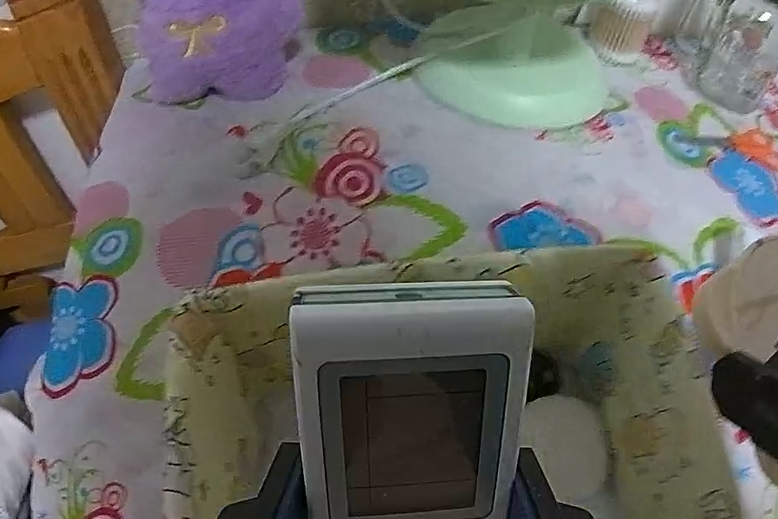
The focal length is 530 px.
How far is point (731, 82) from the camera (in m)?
0.390
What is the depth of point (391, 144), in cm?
36.7
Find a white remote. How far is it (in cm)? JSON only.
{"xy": [407, 374], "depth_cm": 9.3}
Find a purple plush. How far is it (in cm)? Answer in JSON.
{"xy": [221, 16], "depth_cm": 32.6}
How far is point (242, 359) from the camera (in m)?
0.222
